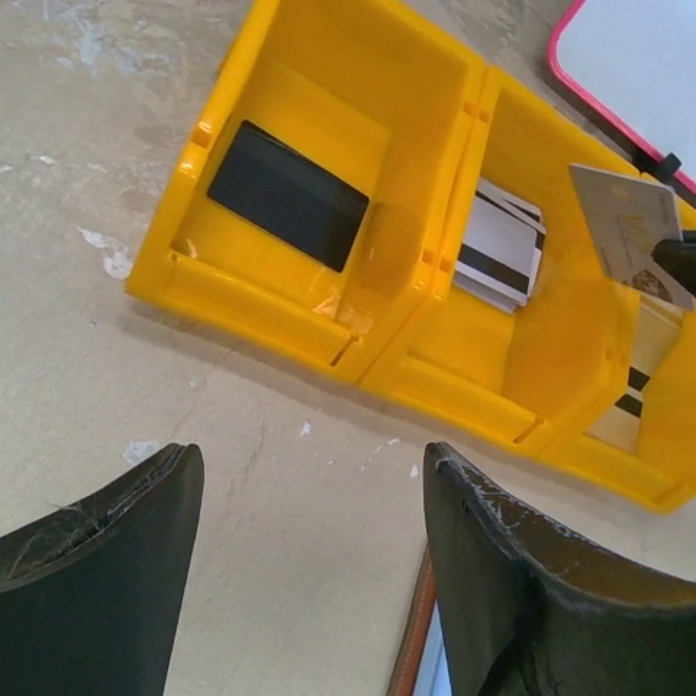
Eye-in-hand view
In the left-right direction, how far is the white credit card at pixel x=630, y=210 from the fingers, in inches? That's 5.5 in to the right.
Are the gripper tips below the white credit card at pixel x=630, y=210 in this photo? Yes.
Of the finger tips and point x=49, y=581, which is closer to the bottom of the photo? Point x=49, y=581 is closer to the bottom edge than the finger tips.
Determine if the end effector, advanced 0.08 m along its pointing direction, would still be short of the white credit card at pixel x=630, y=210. yes
